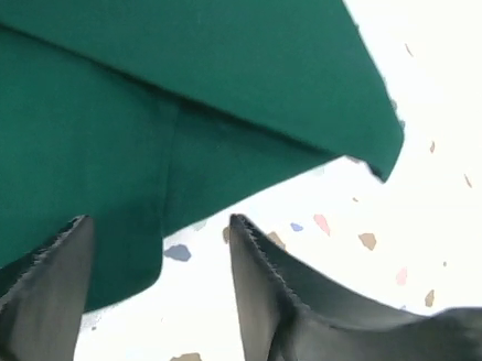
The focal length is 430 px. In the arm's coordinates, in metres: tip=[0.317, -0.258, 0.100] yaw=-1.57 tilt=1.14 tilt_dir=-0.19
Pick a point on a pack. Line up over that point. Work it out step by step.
Pack: at (100, 48)
Going straight down, the gripper lands at: (140, 227)
Error right in the image ≈ -0.020 m
Error up in the image ≈ 0.073 m
Image right, in the arm's axes = (cos(yaw), sin(yaw)) = (cos(-1.57), sin(-1.57)) = (0.001, -1.000)
Image up, in the arm's axes = (-sin(yaw), cos(yaw)) = (1.000, 0.001)
Move = error right × image right + error up × image up = -0.020 × (0.001, -1.000) + 0.073 × (1.000, 0.001) = (0.073, 0.020) m
Goal = tip + move = (0.317, -0.258) + (0.073, 0.020) = (0.390, -0.238) m
Length of the move = √(0.073² + 0.020²) = 0.076 m
Already lined up (within 0.02 m)? 0.076 ≥ 0.02, so no
